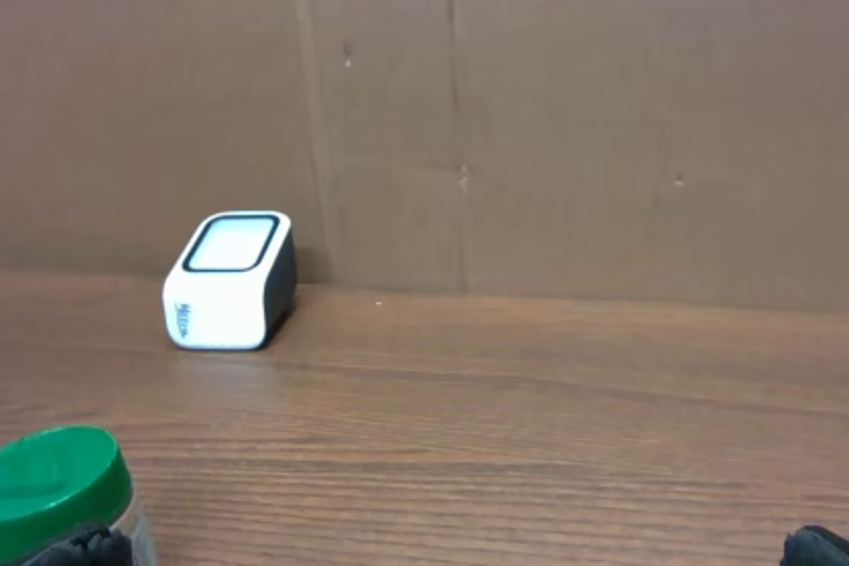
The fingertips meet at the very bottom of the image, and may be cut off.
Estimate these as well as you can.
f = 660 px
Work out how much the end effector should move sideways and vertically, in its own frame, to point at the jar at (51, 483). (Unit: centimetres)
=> Left: 17.8 centimetres, down: 10.9 centimetres.
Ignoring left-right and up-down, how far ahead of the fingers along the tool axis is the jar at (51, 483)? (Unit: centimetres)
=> 15.0 centimetres.
